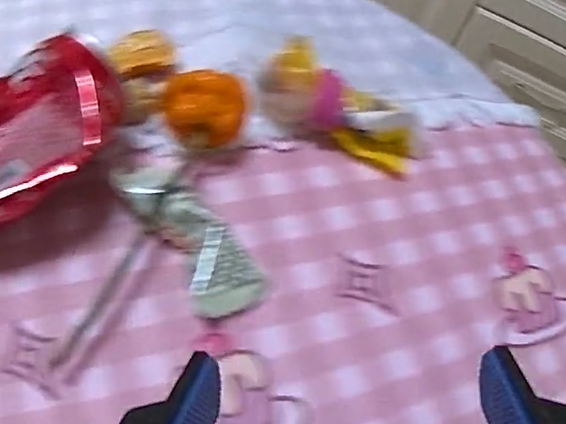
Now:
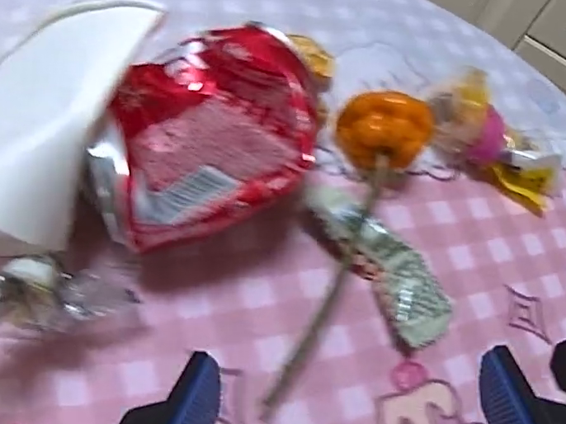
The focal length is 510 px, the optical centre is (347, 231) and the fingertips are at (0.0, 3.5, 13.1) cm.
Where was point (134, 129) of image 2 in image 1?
out of view
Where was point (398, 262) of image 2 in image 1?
[200, 235]
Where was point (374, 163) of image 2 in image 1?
[191, 141]
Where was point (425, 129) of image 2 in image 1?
[237, 102]
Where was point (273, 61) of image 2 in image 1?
[74, 61]
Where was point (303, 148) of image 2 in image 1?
[87, 135]
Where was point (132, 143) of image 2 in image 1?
out of view
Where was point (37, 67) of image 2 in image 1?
out of view
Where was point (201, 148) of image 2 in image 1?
[17, 145]
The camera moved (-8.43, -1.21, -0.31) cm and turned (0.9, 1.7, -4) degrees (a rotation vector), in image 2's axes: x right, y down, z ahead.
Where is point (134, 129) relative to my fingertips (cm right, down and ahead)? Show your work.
Same point in image 1: out of view, so can't triangulate
Depth ~ 17.2 cm
Right of the camera ~ -7.8 cm
Down from the camera ~ -3.7 cm
Offset = (right, down, depth) - fingertips = (-7.8, -3.7, 17.2) - (0.0, 3.5, 13.1) = (-7.8, -7.2, 4.1) cm
Between the fingers? no
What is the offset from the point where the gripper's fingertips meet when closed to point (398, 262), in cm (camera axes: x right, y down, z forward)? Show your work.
Same point in image 1: (200, 235)
Lens distortion: small
Corrected for the turn = (200, 235) rotated by (-0.9, -1.7, 4) degrees = (183, 232)
Disparity in x = 183 - 398 = -215 px
Pixels from centre = 183 - 347 = -164 px
Depth = (focal length * move right - pixels from centre * move ahead) / disparity = (510 * (-8.43) - (-164) * (-0.31)) / (-215) = (-4299.3 - 50.84) / (-215) = -4350.14 / (-215) = 20.2 cm
Right of the camera = (x - centre x) * depth / focal length = (398 - 347) * 20.2 / 510 = 2.0 cm
Down from the camera = (y - centre y) * depth / focal length = (262 - 231) * 20.2 / 510 = 1.2 cm
Offset = (right, down, depth) - fingertips = (2.0, 1.2, 20.2) - (0.0, 3.5, 13.1) = (2.0, -2.3, 7.1) cm
Between the fingers? no
